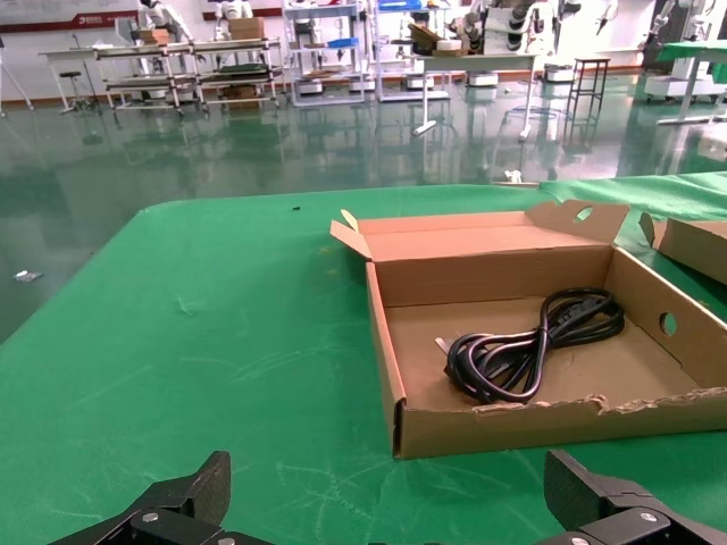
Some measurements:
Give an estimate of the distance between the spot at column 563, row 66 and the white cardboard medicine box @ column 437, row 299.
not in view
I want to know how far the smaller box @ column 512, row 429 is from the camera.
0.28 meters
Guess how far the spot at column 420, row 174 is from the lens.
2.89 meters
